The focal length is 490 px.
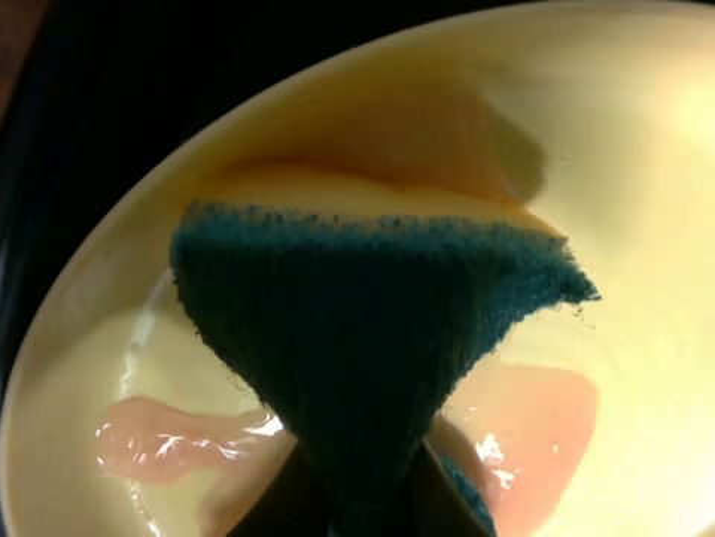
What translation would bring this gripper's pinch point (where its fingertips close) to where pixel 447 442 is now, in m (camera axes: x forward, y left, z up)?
(0.014, -0.020, -0.006)

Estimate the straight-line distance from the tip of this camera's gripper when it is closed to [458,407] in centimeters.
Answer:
2.5

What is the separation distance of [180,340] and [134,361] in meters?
0.010

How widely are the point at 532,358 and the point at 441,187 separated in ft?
0.150

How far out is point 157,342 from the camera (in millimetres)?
91

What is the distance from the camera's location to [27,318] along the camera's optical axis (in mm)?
82

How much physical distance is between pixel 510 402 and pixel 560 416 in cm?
1.4

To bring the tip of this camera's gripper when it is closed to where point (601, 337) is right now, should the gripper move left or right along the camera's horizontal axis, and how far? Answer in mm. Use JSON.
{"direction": "right", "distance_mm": 52}

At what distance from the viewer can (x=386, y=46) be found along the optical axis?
6.8cm

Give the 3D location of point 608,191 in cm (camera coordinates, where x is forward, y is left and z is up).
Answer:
(8.6, -4.5, 1.4)

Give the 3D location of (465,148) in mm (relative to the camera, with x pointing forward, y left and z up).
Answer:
(79, -18, 20)

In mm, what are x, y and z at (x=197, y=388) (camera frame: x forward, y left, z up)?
(96, 32, -24)

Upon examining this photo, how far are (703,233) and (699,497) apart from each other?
79 millimetres

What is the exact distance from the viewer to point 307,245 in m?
0.064

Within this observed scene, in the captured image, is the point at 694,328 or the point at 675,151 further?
the point at 694,328

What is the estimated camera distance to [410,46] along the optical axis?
6.9 centimetres

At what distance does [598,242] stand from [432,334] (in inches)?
1.86

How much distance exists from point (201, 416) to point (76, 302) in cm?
3.4

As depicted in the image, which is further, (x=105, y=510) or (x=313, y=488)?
(x=105, y=510)

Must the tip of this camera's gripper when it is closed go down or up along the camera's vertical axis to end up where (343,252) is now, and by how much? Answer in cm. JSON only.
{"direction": "up", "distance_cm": 3.6}

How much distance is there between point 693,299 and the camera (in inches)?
3.94

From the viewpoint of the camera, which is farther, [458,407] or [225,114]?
[458,407]

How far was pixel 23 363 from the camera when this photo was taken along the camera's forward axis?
85mm

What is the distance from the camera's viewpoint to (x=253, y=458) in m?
0.102

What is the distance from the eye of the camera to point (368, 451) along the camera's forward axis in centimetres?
7.0
